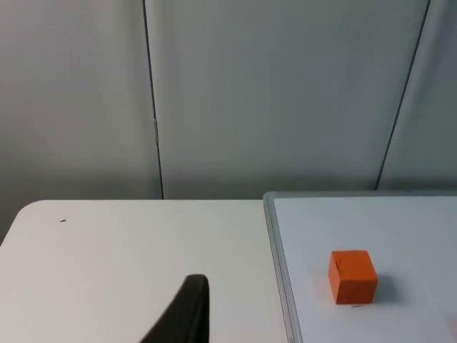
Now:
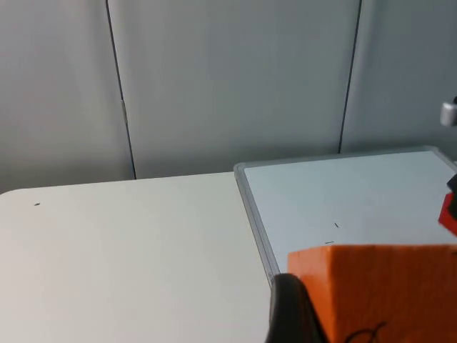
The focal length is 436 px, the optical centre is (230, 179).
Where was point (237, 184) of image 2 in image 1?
[265, 216]
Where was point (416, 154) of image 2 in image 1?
out of view
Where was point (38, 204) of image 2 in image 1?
[63, 220]
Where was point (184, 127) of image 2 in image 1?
[215, 150]
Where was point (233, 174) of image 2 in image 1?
[262, 202]
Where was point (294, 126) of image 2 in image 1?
[331, 158]
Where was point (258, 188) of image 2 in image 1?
[286, 225]
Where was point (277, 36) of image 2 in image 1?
[323, 68]
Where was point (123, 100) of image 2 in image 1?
[155, 120]
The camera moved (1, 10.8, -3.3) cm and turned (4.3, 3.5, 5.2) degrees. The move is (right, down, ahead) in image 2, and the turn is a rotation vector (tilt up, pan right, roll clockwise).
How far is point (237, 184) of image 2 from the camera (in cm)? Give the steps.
In image 1: (265, 216)
Lens distortion: small
Without the rotation = (265, 216) rotated by (-4.3, -3.5, -5.2) degrees = (243, 247)
Shift in y = 247 - 184 = 63 px
Pixels from centre = 247 - 179 = 68 px
Depth = (focal length · move down - pixels from centre · move ahead) / shift = (436 · 10.8 - 68 · (-3.3)) / 63 = (4708.8 - (-224.4)) / 63 = 4933.2 / 63 = 78.3 cm
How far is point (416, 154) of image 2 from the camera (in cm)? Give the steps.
In image 1: out of view, so can't triangulate
Depth ≈ 83.8 cm
